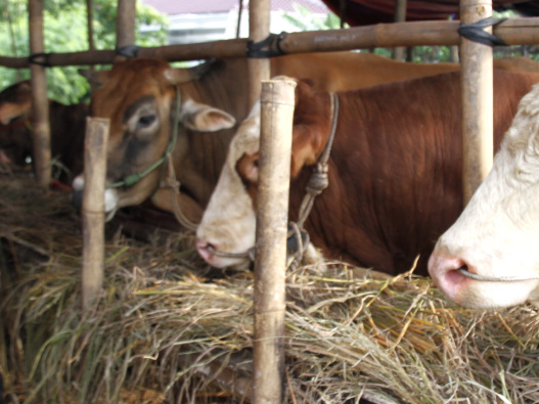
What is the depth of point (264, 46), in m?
3.221
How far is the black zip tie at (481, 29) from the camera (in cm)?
229.7
